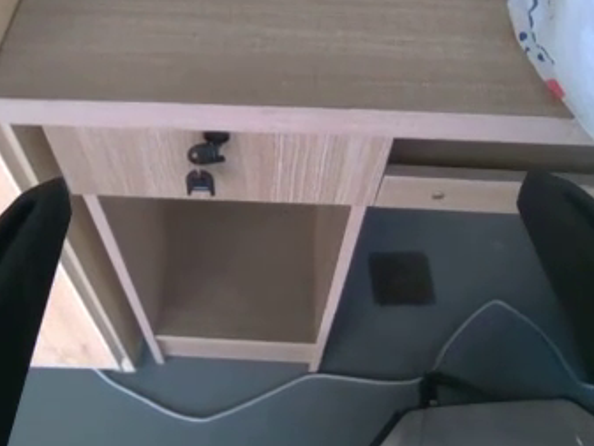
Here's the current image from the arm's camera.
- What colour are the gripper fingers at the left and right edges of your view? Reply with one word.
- Black
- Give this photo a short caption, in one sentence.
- A wooden desk with a keyed drawer, seen between two dark gripper fingers.
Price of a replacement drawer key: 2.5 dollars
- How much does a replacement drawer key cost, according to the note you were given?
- 2.5 dollars
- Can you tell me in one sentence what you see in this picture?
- I'm looking down at a wood-finish desk that has a closed drawer with keys in its lock above an open compartment, a partly open section to the right, and a pale cable running across the floor.
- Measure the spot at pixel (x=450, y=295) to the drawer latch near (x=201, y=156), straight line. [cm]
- around 76.6 cm
